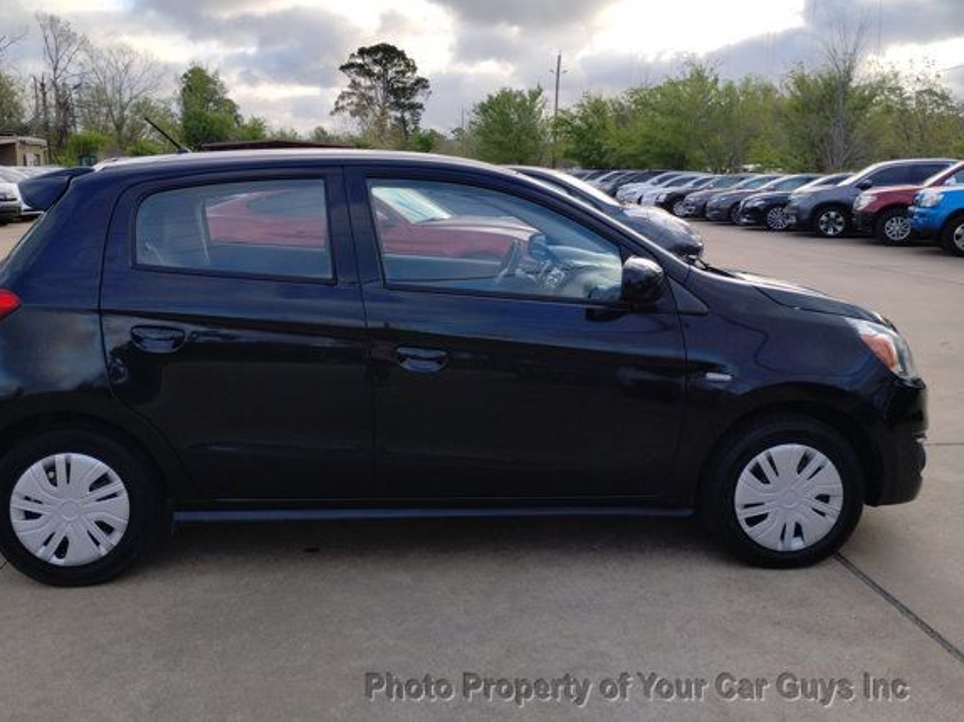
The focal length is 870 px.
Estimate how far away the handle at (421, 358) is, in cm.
284.6
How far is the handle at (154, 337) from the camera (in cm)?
278.5
